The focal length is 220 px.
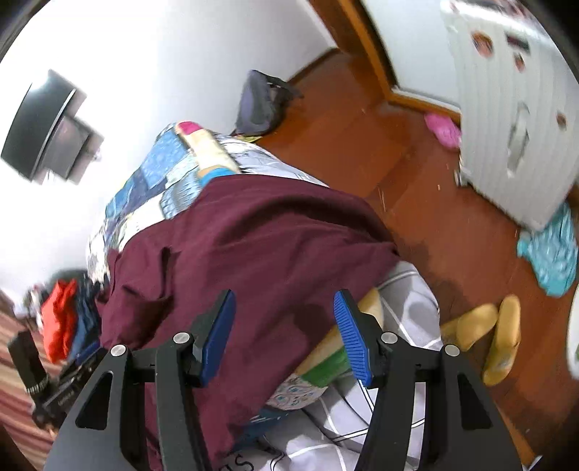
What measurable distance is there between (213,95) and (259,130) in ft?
1.581

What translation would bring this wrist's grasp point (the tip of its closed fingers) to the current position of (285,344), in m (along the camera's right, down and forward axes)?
(0.001, 0.035, 0.012)

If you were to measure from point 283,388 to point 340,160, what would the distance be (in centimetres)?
95.0

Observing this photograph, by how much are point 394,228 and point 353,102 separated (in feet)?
2.682

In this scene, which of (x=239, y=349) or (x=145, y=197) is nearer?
(x=239, y=349)

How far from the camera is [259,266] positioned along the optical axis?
0.549 feet

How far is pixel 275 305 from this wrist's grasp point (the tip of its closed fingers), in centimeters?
2.4

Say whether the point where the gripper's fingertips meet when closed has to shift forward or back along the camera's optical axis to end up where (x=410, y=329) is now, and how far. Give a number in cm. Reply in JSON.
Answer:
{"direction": "forward", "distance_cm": 4.9}

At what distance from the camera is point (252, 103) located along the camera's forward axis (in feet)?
3.996

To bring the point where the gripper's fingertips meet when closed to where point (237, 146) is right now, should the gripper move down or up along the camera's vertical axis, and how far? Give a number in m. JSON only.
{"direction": "up", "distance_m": 0.351}

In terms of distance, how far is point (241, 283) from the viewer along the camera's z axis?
0.162 metres

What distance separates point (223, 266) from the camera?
6.69 inches

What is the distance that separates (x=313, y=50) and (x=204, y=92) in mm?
1026

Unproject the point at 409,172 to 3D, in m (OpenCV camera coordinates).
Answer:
(0.484, -0.256, 0.721)

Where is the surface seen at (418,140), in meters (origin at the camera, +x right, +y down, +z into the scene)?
(0.571, -0.418, 0.740)

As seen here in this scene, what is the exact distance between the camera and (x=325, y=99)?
118.9 centimetres

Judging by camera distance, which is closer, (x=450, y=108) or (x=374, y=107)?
(x=450, y=108)

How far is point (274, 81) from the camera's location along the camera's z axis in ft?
3.946

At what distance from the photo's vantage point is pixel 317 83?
52.37 inches

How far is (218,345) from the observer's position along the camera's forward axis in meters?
0.083

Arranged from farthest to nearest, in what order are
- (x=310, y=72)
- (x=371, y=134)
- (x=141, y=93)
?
(x=310, y=72), (x=141, y=93), (x=371, y=134)

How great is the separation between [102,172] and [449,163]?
1985mm

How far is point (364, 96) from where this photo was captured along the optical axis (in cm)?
101.9

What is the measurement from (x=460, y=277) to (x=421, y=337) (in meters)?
0.507

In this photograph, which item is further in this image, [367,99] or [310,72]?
[310,72]

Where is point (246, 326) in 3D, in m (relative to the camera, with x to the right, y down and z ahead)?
(-0.024, 0.060, 0.145)

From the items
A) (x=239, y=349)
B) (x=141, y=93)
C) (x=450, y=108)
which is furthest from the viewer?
(x=141, y=93)
